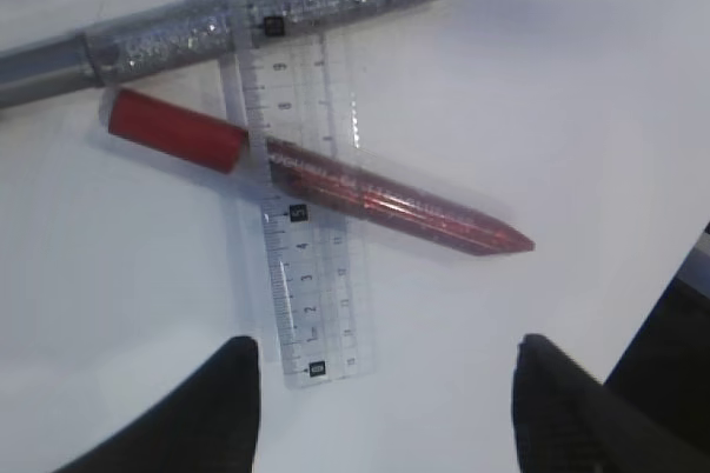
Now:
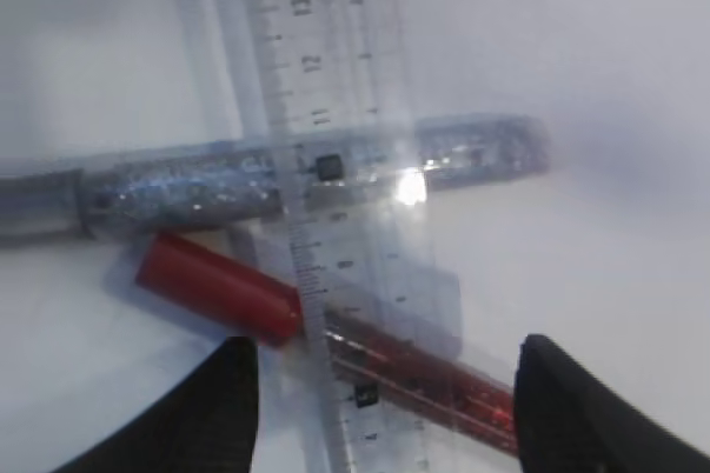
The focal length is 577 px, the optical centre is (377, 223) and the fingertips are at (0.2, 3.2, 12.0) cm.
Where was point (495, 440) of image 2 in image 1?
[408, 226]
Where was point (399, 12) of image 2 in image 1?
out of view
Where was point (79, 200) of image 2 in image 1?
[88, 55]
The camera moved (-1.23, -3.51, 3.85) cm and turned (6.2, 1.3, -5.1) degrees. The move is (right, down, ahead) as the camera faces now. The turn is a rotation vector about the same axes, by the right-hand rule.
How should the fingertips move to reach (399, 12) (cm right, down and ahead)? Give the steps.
Match in image 1: out of view, so can't triangulate
Estimated depth ~ 12.5 cm
Right of the camera = (x - centre x) * depth / focal length = (399 - 377) * 12.5 / 577 = 0.5 cm
Down from the camera = (y - centre y) * depth / focal length = (12 - 223) * 12.5 / 577 = -4.6 cm
From the fingertips = (right, down, depth) - fingertips = (0.5, -4.6, 12.5) - (0.2, 3.2, 12.0) = (0.3, -7.8, 0.5) cm
Between the fingers? no
